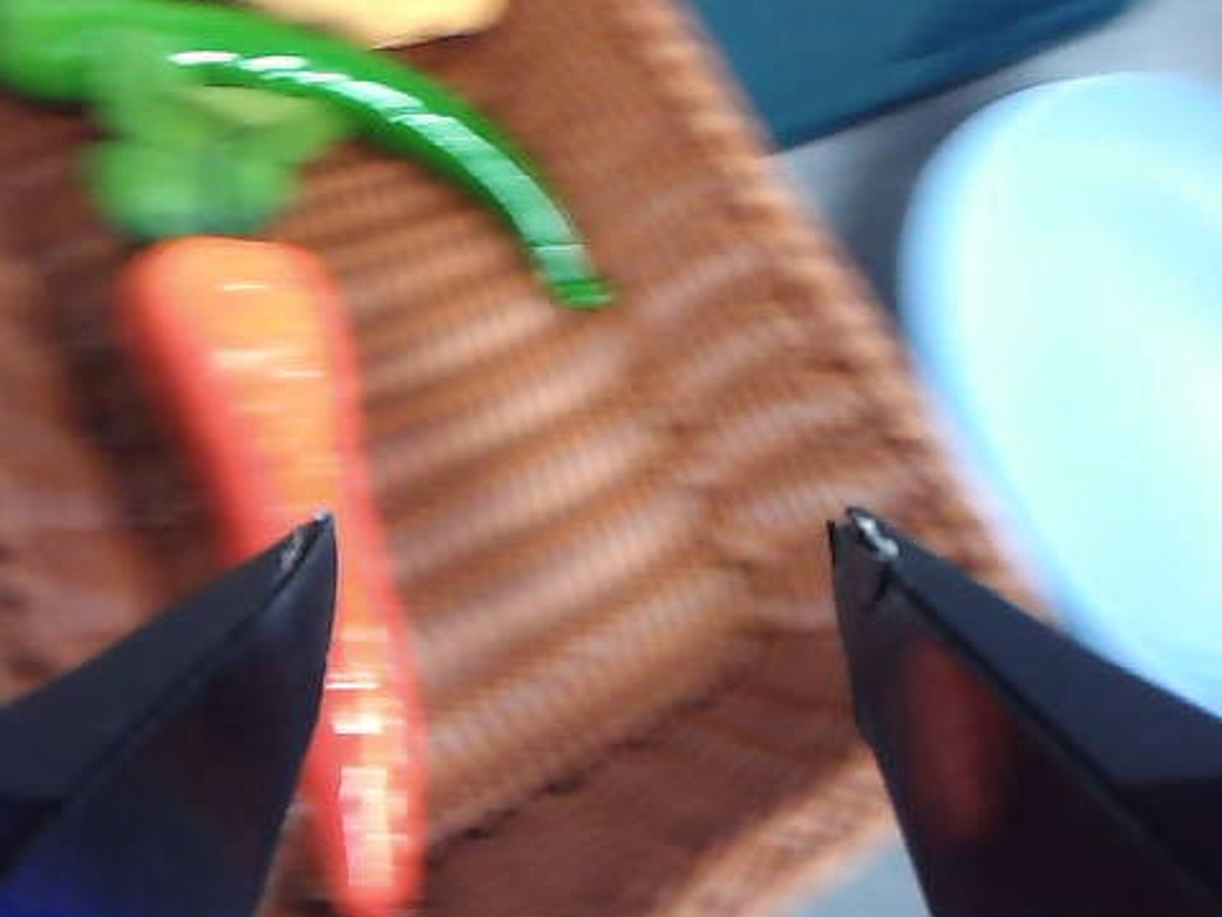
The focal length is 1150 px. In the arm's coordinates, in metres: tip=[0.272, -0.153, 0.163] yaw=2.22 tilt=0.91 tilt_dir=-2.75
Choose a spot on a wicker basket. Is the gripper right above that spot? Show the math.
Wicker basket: pixel (607, 487)
Where the gripper would land: (388, 751)
Gap right in the picture ≈ 0.051 m
Gap up in the picture ≈ 0.066 m
Picture right, in the arm's axes = (cos(yaw), sin(yaw)) = (cos(2.22), sin(2.22)) = (-0.605, 0.797)
Picture up, in the arm's axes = (-sin(yaw), cos(yaw)) = (-0.797, -0.605)
Move = gap right · picture right + gap up · picture up = 0.051 · (-0.605, 0.797) + 0.066 · (-0.797, -0.605) = (-0.083, 0.001) m
Target = tip + move = (0.272, -0.153) + (-0.083, 0.001) = (0.189, -0.152) m
Distance to move = √((-0.083)² + 0.001²) = 0.083 m
Lined up (within 0.02 m)? 0.083 ≥ 0.02, so no
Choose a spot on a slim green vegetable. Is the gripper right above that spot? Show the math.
Slim green vegetable: pixel (52, 36)
Where the gripper would land: (388, 751)
Gap right in the picture ≈ -0.095 m
Gap up in the picture ≈ 0.145 m
Picture right, in the arm's axes = (cos(yaw), sin(yaw)) = (cos(2.22), sin(2.22)) = (-0.605, 0.797)
Picture up, in the arm's axes = (-sin(yaw), cos(yaw)) = (-0.797, -0.605)
Move = gap right · picture right + gap up · picture up = -0.095 · (-0.605, 0.797) + 0.145 · (-0.797, -0.605) = (-0.058, -0.163) m
Target = tip + move = (0.272, -0.153) + (-0.058, -0.163) = (0.214, -0.316) m
Distance to move = √((-0.058)² + (-0.163)²) = 0.173 m
Lined up (within 0.02 m)? 0.173 ≥ 0.02, so no
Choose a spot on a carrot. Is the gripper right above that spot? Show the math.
Carrot: pixel (232, 322)
Where the gripper would land: (388, 751)
Gap right in the picture ≈ -0.046 m
Gap up in the picture ≈ 0.077 m
Picture right, in the arm's axes = (cos(yaw), sin(yaw)) = (cos(2.22), sin(2.22)) = (-0.605, 0.797)
Picture up, in the arm's axes = (-sin(yaw), cos(yaw)) = (-0.797, -0.605)
Move = gap right · picture right + gap up · picture up = -0.046 · (-0.605, 0.797) + 0.077 · (-0.797, -0.605) = (-0.034, -0.083) m
Target = tip + move = (0.272, -0.153) + (-0.034, -0.083) = (0.238, -0.236) m
Distance to move = √((-0.034)² + (-0.083)²) = 0.090 m
Lined up (within 0.02 m)? 0.090 ≥ 0.02, so no
